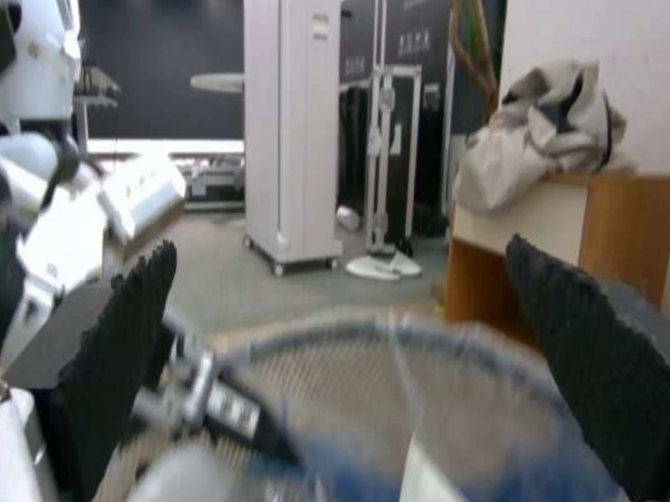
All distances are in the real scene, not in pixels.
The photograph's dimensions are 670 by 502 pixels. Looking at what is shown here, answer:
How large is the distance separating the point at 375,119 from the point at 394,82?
0.164m

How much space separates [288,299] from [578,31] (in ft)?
3.967

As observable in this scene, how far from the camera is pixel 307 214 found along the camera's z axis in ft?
6.041

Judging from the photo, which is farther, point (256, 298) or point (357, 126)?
point (357, 126)

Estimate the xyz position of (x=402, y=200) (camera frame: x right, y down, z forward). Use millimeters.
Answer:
(344, -193, 2112)

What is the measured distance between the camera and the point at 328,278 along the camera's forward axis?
6.006 ft

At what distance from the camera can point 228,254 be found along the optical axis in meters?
2.161

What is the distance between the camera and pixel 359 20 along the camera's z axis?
321.5 centimetres

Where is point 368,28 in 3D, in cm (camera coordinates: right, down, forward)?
(24.8, -125.7, 309.3)

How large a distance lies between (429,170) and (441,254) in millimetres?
525

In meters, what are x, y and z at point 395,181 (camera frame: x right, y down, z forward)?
(0.307, -0.265, 2.096)

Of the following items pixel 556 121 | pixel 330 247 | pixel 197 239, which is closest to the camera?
pixel 556 121

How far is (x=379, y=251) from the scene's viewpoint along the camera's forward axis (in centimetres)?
209.5

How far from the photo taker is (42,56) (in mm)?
1228

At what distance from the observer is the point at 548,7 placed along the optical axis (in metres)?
1.451

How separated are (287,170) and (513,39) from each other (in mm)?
960

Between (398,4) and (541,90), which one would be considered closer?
(541,90)

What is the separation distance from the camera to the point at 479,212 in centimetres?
103.0

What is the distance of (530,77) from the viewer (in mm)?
997

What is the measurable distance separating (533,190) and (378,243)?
117.5cm

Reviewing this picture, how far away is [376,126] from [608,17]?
0.990 m

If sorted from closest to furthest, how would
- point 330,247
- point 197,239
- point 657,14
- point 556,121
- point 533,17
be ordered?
point 556,121, point 657,14, point 533,17, point 330,247, point 197,239

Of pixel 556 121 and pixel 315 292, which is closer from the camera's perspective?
pixel 556 121
